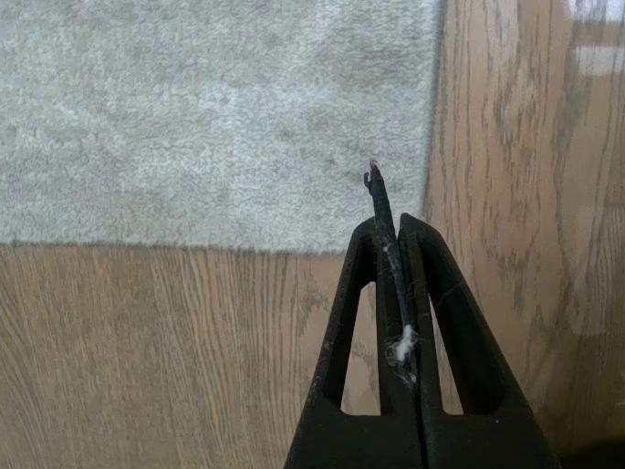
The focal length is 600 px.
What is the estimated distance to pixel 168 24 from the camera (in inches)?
17.36

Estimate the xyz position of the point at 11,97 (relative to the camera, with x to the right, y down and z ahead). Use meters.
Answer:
(-0.231, -0.105, 0.472)

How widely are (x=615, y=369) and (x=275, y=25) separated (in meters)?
0.422

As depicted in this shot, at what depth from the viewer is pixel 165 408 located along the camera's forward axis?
0.580 meters

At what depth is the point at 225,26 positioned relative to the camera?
0.437 meters

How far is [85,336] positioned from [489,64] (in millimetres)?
425

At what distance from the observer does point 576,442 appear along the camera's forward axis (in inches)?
21.98

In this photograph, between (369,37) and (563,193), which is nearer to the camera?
(369,37)

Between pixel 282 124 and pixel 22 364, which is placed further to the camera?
pixel 22 364

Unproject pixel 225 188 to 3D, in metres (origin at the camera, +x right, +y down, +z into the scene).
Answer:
(-0.068, -0.035, 0.477)

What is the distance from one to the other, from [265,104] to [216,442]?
34.1 centimetres

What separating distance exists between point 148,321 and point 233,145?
191 millimetres

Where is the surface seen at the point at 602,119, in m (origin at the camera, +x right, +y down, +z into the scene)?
(0.225, -0.088, 0.450)

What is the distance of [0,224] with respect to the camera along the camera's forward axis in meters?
0.513

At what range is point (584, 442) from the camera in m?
0.557

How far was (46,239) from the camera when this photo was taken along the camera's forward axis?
51.5cm

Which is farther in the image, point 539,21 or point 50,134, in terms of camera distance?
point 50,134

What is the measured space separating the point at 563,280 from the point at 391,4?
0.886 ft

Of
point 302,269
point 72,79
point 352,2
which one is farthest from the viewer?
point 302,269

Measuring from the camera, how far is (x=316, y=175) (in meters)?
0.464

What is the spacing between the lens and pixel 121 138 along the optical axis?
47.5 centimetres

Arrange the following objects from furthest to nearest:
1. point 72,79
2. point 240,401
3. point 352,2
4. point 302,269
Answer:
point 240,401 → point 302,269 → point 72,79 → point 352,2

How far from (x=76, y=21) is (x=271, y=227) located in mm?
207
